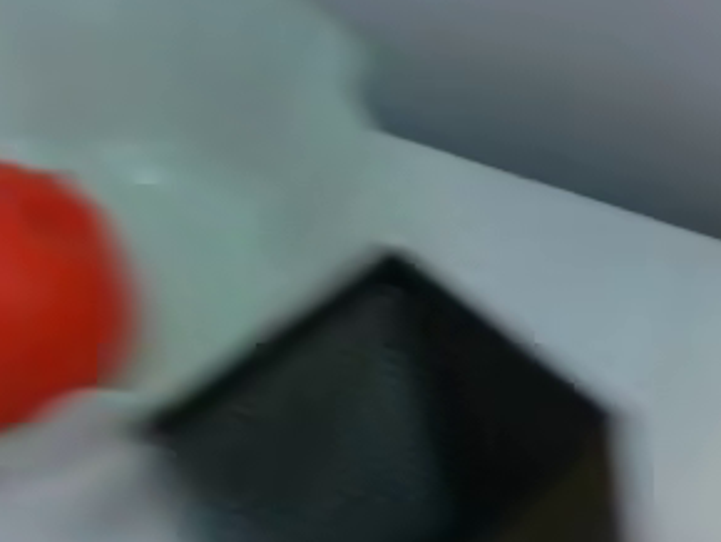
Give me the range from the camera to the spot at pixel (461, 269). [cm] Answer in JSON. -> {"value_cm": 47}
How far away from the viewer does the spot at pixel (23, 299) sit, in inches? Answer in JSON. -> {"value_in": 17}
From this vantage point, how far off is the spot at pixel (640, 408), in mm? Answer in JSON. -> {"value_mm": 426}
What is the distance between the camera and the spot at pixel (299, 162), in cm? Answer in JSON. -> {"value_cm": 47}
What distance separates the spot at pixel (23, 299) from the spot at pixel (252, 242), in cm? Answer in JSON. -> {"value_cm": 8}
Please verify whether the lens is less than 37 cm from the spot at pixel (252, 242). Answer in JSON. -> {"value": false}
